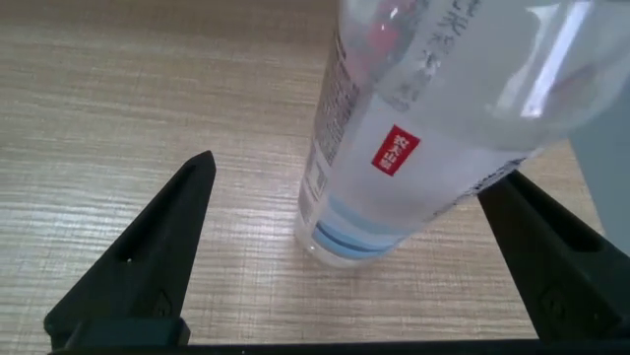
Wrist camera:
Looking at this photo, what's the depth of the point at (282, 242)? Give it in inches. Roughly is fine. 8 inches
Looking at this photo, what's the depth of the point at (281, 299)? Give it in inches. Roughly is fine. 8 inches
Looking at this photo, what's the depth of the point at (282, 51)? Give it in inches. Roughly is fine. 11 inches
